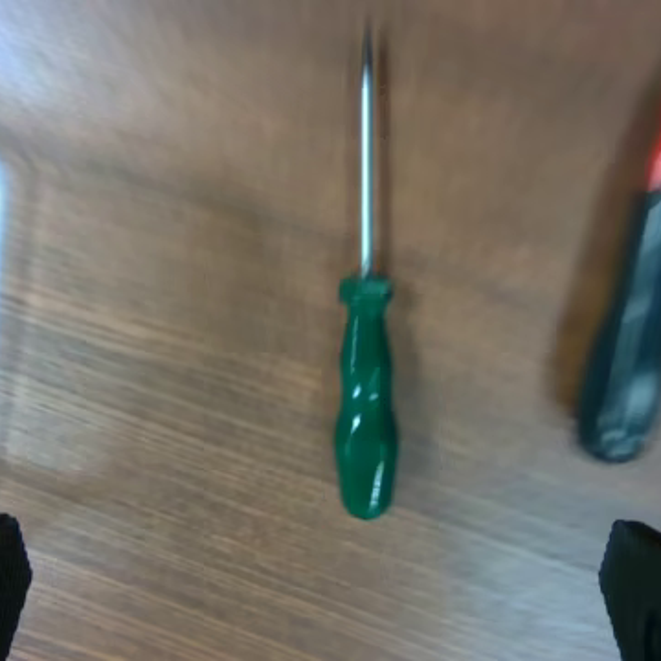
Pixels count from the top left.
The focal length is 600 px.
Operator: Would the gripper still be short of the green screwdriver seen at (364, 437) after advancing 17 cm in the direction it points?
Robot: No
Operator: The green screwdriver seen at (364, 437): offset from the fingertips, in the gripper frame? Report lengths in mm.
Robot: 14 mm to the right; 28 mm down; 70 mm forward
